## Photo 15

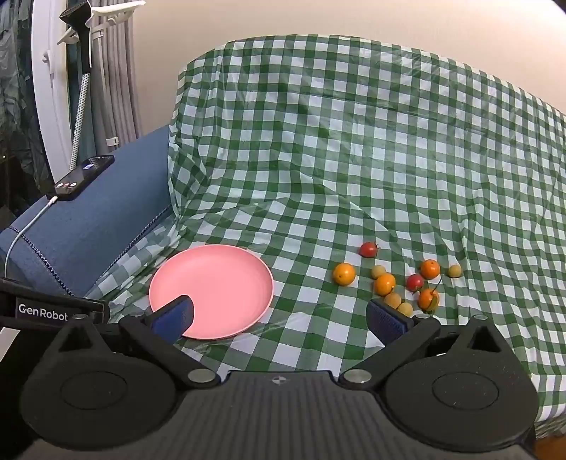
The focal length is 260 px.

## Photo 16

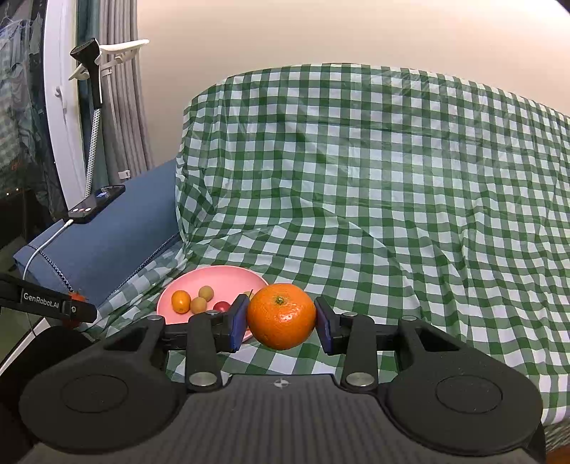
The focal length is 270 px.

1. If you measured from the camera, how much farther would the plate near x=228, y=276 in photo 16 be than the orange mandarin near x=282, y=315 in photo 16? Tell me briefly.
Looks like 376 mm.
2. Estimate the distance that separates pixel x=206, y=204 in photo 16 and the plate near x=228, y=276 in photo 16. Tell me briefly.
Roughly 276 mm.
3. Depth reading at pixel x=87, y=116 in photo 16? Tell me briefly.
Somewhere near 729 mm.
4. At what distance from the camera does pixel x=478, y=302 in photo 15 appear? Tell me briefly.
Approximately 387 mm.
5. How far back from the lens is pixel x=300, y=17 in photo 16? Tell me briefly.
Roughly 672 mm from the viewpoint.
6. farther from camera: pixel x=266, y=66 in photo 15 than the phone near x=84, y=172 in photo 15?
Yes.
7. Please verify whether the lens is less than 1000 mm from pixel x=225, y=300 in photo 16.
Yes.
